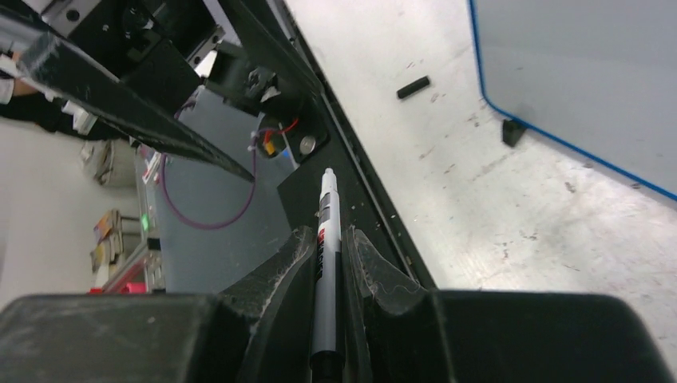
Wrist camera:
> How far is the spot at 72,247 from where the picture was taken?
~7.1ft
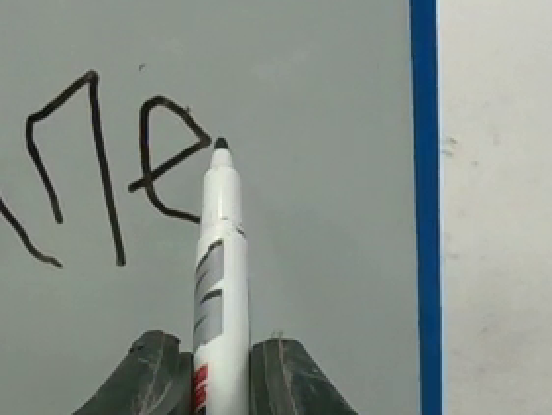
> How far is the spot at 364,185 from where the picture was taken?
~0.7ft
